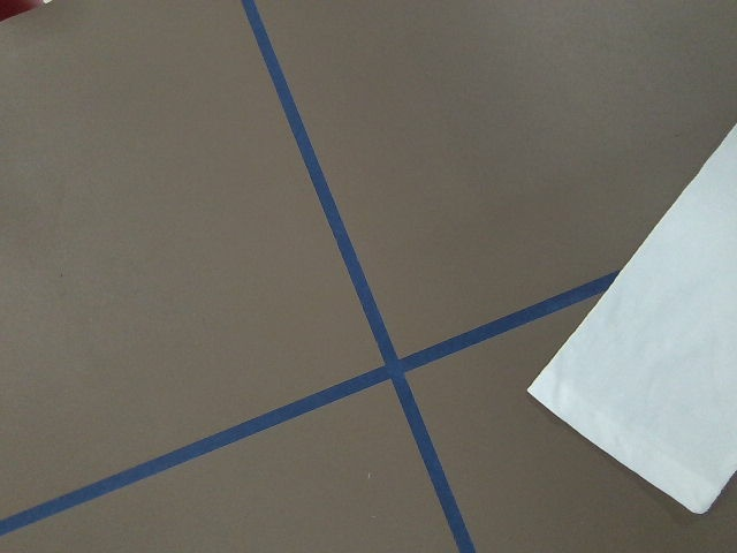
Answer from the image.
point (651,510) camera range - 13.6 in.
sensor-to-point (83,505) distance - 14.7 in.
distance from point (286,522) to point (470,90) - 13.4 in.
